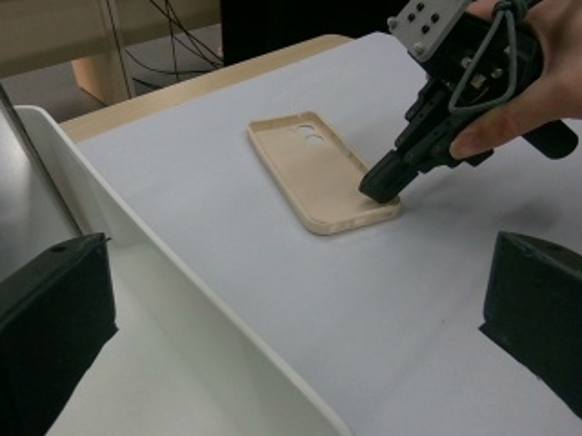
Hey, which is nearer the camera, pixel (406, 258) or pixel (97, 338)?
1: pixel (406, 258)
2: pixel (97, 338)
2

Which of these is closer to the viewer: pixel (20, 162) or pixel (108, 302)?
1: pixel (20, 162)
2: pixel (108, 302)
2

If you measured straight from pixel (20, 162) to pixel (391, 93) with a ruler, what would you get?
1: 40.0 cm
2: 83.6 cm
3: 19.1 cm
1

distance pixel (566, 275) and pixel (406, 258)
1: 177.1 cm
2: 87.3 cm
3: 43.0 cm
4: 21.2 cm
4

More than 5.7 cm between the camera and pixel (566, 275)?
1: No
2: Yes
2

Measure how far pixel (108, 302) and pixel (228, 86) are from each other.
1: 161.7 cm
2: 89.1 cm
3: 293.3 cm
4: 49.1 cm
4

I need to know: is pixel (228, 86) over 20 cm from the camera?
1: No
2: Yes
2

